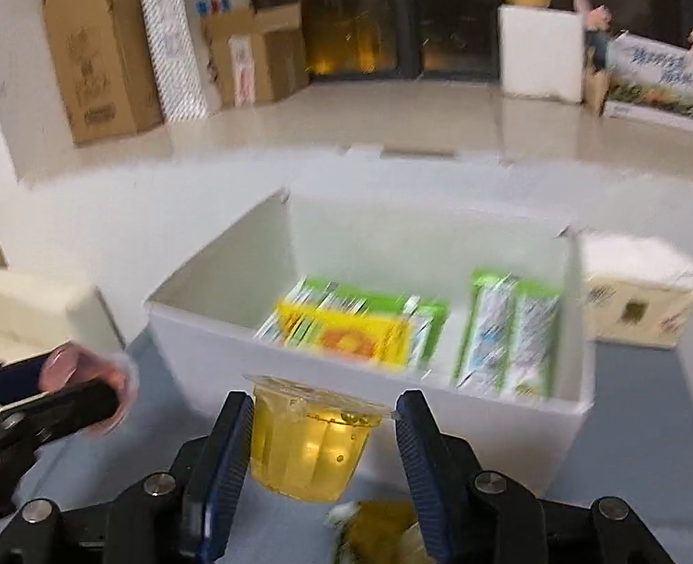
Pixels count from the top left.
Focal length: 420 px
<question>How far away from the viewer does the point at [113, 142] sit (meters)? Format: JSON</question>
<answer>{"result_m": 0.758}</answer>
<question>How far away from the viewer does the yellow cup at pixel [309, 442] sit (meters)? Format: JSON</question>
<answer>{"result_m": 0.100}</answer>
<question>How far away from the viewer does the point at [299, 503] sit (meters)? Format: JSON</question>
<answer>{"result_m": 0.264}</answer>
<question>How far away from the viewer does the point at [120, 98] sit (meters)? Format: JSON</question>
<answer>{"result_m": 0.721}</answer>
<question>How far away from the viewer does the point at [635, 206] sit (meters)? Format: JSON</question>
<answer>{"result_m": 0.412}</answer>
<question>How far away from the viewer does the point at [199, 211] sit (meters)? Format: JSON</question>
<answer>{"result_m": 0.594}</answer>
